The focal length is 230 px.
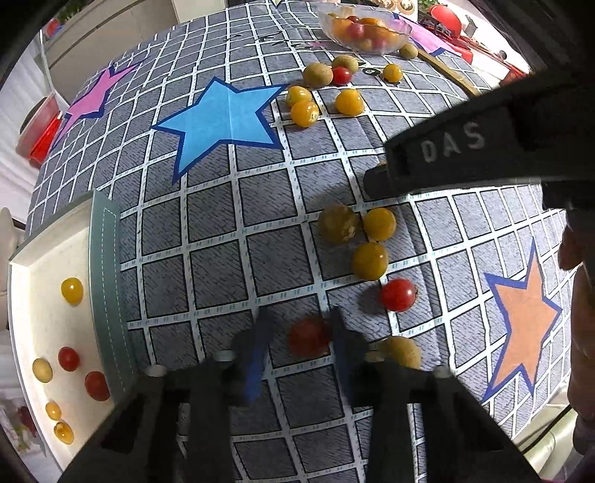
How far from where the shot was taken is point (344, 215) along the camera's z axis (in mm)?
122

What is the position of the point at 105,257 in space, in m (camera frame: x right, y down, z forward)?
(-0.129, 0.003, 0.112)

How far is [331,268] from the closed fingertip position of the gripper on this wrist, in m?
0.032

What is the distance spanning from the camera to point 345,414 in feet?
0.366

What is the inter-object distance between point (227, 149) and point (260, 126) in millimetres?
33

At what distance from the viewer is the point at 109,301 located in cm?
10.7

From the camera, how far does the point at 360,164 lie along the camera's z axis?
15.1cm

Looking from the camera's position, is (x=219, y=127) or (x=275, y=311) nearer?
(x=275, y=311)

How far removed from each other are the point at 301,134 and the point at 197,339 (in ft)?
0.522

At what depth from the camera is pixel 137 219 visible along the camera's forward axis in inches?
5.47

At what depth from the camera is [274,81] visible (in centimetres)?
17.6

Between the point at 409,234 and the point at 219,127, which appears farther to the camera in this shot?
the point at 219,127

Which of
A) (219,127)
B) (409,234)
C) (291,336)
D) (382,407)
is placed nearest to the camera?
(382,407)

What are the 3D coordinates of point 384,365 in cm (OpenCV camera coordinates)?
(3.1, 4.1, 7.2)

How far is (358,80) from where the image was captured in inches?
7.05

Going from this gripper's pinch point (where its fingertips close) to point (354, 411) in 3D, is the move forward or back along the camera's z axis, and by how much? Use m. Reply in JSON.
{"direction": "back", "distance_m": 0.019}

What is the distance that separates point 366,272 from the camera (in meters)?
0.119

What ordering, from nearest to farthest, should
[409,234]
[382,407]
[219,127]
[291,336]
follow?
[382,407] < [291,336] < [409,234] < [219,127]

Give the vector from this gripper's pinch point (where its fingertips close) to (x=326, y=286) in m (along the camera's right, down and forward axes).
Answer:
(0.016, -0.016, 0.000)

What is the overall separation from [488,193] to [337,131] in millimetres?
147

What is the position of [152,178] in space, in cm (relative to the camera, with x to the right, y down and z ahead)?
(-11.8, -6.0, 14.8)

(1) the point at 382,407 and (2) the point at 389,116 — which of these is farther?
(2) the point at 389,116

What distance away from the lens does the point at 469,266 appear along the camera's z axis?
0.440 ft

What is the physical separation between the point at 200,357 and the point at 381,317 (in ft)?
0.365

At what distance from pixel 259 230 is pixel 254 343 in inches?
2.79

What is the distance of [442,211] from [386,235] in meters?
0.060

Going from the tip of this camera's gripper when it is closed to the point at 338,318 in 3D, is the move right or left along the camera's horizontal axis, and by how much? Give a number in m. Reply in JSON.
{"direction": "right", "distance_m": 0.019}
